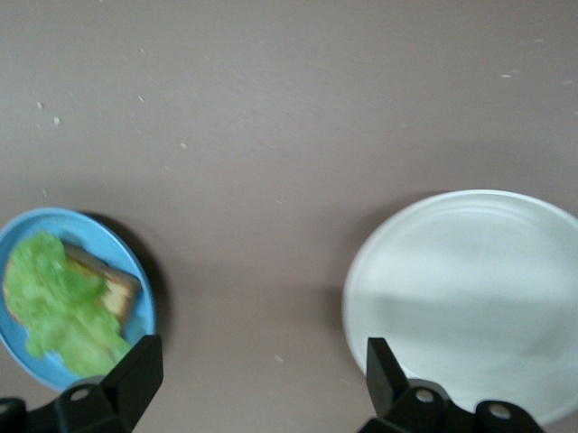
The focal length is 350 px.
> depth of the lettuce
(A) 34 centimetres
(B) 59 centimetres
(A)
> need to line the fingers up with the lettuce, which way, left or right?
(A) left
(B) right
(A)
